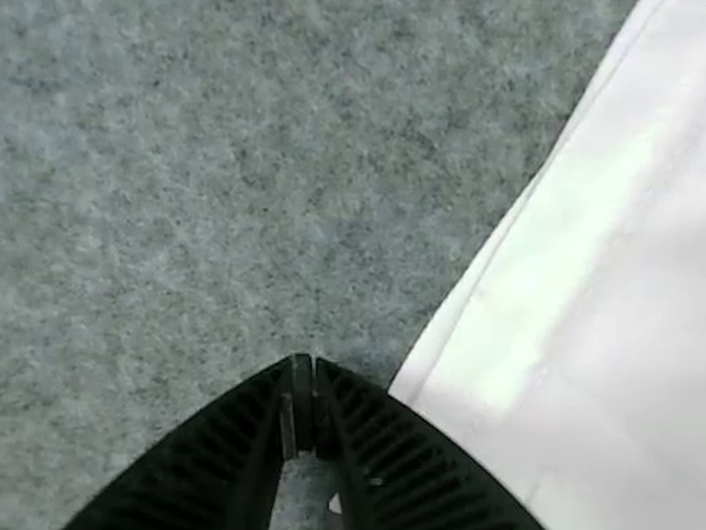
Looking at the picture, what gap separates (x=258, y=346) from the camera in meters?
0.13

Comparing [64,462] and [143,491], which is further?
[64,462]

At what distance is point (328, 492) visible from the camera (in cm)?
13.1

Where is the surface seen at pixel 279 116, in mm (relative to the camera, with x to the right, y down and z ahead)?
(-15, -30, 130)

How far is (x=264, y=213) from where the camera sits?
5.15 inches

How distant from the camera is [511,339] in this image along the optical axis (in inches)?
5.04

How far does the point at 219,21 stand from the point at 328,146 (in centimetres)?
3.3

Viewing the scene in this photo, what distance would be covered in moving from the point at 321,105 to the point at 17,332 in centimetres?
8.0

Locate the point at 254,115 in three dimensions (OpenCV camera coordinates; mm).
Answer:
(-20, -30, 130)

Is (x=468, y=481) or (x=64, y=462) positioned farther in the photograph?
(x=64, y=462)

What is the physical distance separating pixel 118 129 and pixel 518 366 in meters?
0.09

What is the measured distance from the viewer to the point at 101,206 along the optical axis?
0.436ft

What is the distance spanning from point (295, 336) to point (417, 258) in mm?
29

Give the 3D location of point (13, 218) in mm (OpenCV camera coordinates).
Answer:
(-71, -10, 134)

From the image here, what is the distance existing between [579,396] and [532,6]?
3.00 inches

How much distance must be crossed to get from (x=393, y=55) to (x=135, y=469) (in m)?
0.09

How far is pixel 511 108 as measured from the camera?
0.13 metres

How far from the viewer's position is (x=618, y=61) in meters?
0.12

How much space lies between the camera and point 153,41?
5.14 inches

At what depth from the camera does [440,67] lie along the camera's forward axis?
0.418 feet
